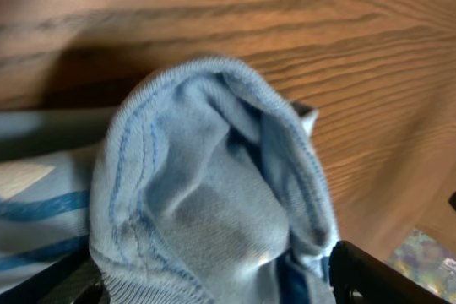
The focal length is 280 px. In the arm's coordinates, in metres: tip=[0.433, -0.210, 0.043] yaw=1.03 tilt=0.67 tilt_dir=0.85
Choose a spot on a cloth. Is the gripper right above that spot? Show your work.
Cloth: at (21, 202)
Going straight down, the gripper lands at: (223, 249)
Offset right in the picture ≈ -0.045 m
Offset up in the picture ≈ 0.037 m
Picture right, in the arm's axes = (cos(yaw), sin(yaw)) = (cos(1.03), sin(1.03)) = (0.515, 0.857)
Picture up, in the arm's axes = (-sin(yaw), cos(yaw)) = (-0.857, 0.515)
Move = offset right * picture right + offset up * picture up = -0.045 * (0.515, 0.857) + 0.037 * (-0.857, 0.515) = (-0.055, -0.020) m
Goal = tip + move = (0.433, -0.210) + (-0.055, -0.020) = (0.378, -0.230) m
Length of the move = sqrt((-0.055)^2 + (-0.020)^2) = 0.059 m
Lined up (within 0.02 m)? 0.059 >= 0.02, so no
